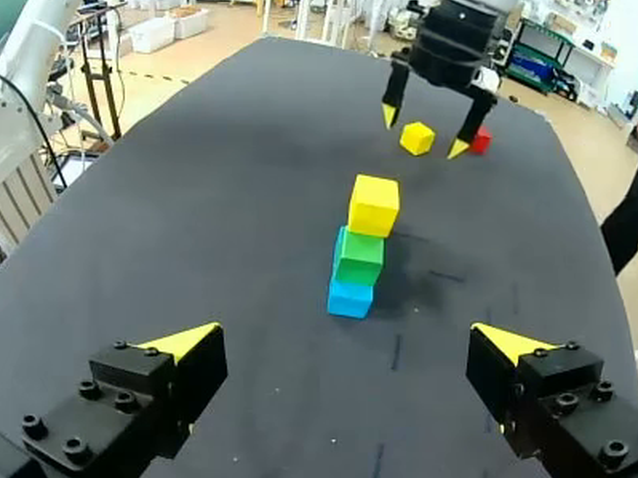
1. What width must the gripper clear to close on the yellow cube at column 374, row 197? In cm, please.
3.2 cm, roughly.
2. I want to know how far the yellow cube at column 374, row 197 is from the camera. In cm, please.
The yellow cube at column 374, row 197 sits about 23.1 cm away.
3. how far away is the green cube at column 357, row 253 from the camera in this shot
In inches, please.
I'd estimate 9.2 in.
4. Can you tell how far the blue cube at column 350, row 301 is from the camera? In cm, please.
24.5 cm from the camera.
